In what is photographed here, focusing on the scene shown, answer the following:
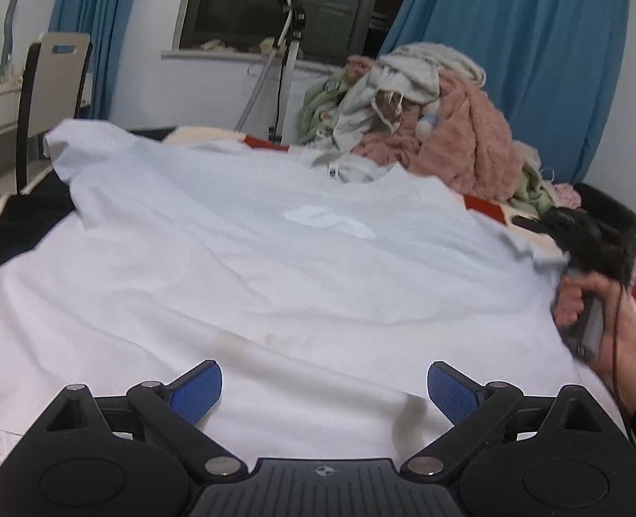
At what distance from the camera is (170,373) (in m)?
0.16

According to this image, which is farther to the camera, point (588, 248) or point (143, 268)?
point (588, 248)

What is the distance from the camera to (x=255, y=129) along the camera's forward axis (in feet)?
4.68

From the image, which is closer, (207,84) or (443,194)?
(443,194)

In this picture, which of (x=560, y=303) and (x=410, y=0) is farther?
(x=410, y=0)

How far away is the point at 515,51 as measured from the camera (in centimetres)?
133.6

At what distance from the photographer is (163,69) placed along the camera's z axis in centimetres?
141.4

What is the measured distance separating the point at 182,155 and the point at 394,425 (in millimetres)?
371

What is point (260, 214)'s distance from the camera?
1.065 feet

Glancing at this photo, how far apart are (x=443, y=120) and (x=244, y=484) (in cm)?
117.4

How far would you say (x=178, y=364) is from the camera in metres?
0.17

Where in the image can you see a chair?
(51,89)

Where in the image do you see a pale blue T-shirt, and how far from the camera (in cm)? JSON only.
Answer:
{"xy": [276, 265], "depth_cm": 25.4}

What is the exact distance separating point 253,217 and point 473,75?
4.078 feet

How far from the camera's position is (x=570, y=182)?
1.68m

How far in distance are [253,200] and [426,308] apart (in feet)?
0.67

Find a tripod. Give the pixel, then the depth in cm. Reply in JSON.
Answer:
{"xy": [289, 58], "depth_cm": 115.5}

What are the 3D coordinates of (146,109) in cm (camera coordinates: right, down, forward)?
(-86.9, -77.3, 149.1)

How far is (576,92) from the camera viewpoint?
1384mm

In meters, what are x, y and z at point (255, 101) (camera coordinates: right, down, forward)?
(-0.273, -0.684, 1.381)
